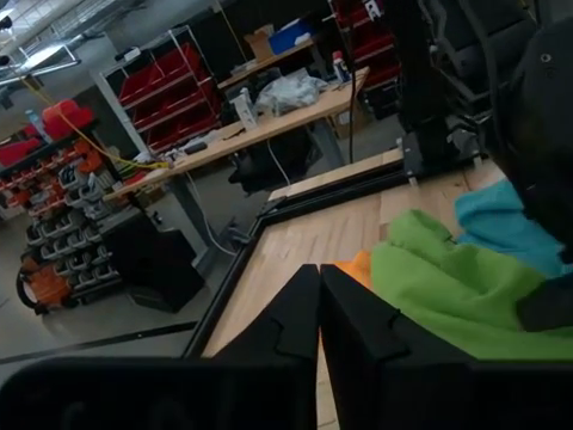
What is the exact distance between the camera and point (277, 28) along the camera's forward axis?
4.352 m

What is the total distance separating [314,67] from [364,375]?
430.6 centimetres

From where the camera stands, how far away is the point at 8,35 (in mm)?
4501

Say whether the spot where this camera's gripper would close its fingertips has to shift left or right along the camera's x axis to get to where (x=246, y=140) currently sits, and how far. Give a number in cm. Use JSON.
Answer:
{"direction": "left", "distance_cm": 23.0}

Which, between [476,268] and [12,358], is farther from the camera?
[12,358]

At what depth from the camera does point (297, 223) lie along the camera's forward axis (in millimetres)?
761

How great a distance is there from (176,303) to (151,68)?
133.52 inches

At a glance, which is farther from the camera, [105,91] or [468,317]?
[105,91]

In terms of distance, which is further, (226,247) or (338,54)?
(226,247)

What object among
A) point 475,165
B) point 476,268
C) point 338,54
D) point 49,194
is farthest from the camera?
point 49,194

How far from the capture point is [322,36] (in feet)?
13.237

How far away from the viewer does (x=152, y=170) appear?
258.7 centimetres

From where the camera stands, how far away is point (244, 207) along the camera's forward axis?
3313 millimetres

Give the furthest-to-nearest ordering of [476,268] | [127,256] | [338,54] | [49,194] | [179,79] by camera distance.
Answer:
[179,79] → [49,194] → [127,256] → [338,54] → [476,268]

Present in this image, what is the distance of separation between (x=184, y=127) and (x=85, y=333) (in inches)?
112.87

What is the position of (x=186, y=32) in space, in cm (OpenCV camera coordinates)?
(-118.3, -216.0, 459.1)

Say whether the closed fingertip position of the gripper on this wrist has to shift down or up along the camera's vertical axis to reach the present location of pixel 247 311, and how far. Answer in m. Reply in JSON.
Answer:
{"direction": "down", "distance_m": 0.124}

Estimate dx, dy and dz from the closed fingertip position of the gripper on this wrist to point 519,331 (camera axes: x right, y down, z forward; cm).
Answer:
(15.5, 6.3, 16.1)

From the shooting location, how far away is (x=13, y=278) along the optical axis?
443.1 cm

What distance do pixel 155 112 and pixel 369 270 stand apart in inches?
195.85

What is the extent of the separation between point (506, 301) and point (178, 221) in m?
3.170

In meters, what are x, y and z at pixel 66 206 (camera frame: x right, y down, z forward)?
(-1.643, -0.067, 2.883)

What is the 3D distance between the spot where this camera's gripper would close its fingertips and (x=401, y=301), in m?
0.250

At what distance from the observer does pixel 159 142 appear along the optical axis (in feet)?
16.608

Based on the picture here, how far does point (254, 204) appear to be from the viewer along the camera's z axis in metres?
3.259

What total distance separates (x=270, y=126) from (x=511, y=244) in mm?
1846

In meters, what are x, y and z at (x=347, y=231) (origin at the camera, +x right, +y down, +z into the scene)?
(0.102, 0.027, 0.644)
